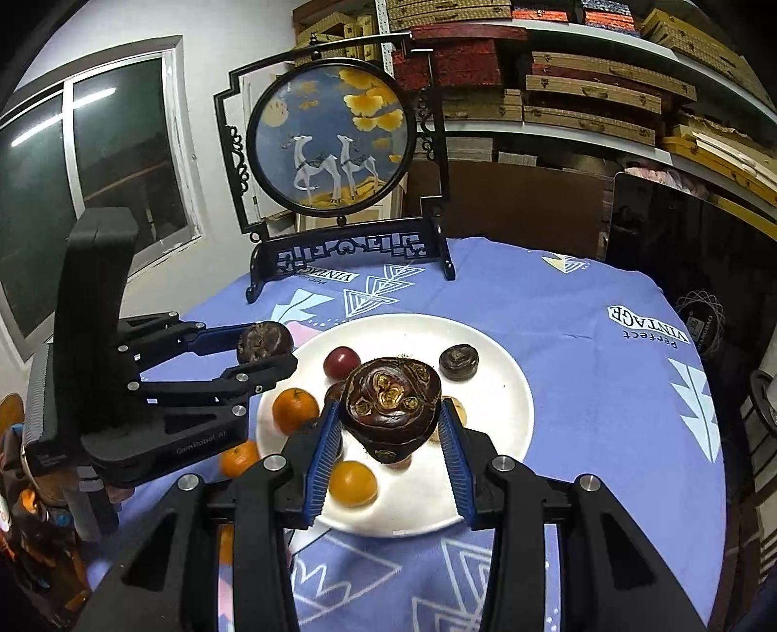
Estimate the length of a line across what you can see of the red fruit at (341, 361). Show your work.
Real size ≈ 3.8 cm
Opposite edges: (327, 376), (353, 350)
Size in pixels = √((353 - 327)² + (376 - 350)²) = 37 px
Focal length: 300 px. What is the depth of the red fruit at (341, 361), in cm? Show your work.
Distance = focal length · real size / size in pixels = 300 · 3.8 / 37 = 30.8 cm
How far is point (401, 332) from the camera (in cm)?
36.3
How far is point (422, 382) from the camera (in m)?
0.114
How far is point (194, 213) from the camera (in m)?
1.144
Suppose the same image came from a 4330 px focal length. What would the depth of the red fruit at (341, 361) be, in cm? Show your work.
Distance = focal length · real size / size in pixels = 4330 · 3.8 / 37 = 444.7 cm
